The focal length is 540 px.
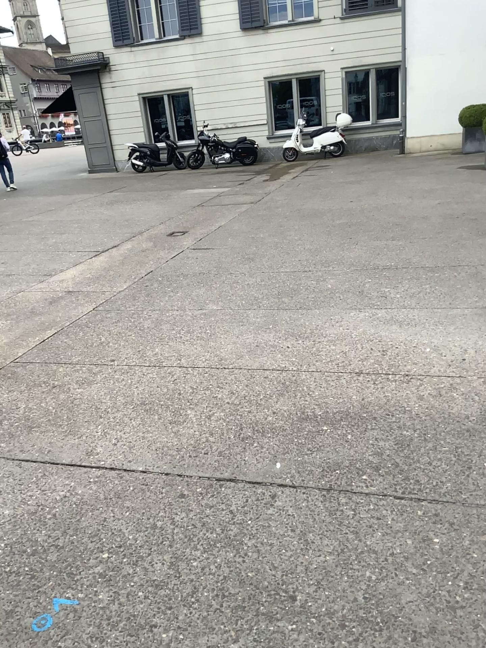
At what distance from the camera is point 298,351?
3652 millimetres

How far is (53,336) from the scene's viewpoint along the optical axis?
4.47m

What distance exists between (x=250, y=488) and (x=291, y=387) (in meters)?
0.92

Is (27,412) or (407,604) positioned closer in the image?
(407,604)

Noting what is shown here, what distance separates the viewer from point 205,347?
3.91m

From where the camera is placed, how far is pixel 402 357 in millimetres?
3396

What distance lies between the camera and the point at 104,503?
2416mm

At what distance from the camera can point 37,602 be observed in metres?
1.95

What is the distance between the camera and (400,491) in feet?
7.38

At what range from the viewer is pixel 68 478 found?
8.61ft

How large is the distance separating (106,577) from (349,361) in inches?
77.3

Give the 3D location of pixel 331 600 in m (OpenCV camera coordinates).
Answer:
(0.30, 0.95, 1.80)

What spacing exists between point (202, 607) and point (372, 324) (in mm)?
2561

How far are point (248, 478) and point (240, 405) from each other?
2.15 ft

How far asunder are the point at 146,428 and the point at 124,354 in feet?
3.60

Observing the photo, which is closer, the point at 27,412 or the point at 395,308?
the point at 27,412

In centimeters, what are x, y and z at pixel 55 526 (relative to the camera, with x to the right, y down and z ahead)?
(-80, 90, 232)

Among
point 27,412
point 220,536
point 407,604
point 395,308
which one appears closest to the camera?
point 407,604

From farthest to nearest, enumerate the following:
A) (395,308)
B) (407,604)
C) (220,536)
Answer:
(395,308), (220,536), (407,604)

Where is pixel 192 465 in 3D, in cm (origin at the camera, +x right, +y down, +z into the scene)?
(-24, 72, 259)

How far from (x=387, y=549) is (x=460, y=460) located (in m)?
0.63

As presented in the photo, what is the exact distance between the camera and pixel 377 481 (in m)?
2.33
